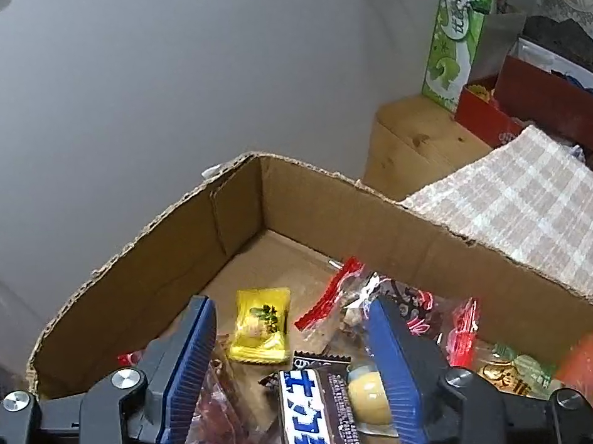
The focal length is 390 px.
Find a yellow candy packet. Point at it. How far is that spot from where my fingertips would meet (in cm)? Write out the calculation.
Where the fingertips would meet: pixel (292, 305), depth ≈ 13.1 cm
Yellow candy packet: pixel (261, 325), depth ≈ 18.2 cm
Ahead = object depth − fingertip depth = 18.2 − 13.1 = 5.1 cm
Right of the fingertips ≈ -1.5 cm
Down from the fingertips ≈ 2.4 cm
Total distance = √(ahead² + right² + down²) = √(5.1² + (-1.5)² + 2.4²) = 5.8 cm
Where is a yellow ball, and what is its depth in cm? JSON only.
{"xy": [366, 394], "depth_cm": 15.6}
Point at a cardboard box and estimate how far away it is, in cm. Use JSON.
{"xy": [150, 290], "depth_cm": 17.6}
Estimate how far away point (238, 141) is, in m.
0.64
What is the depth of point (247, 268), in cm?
22.4
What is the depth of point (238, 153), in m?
0.66
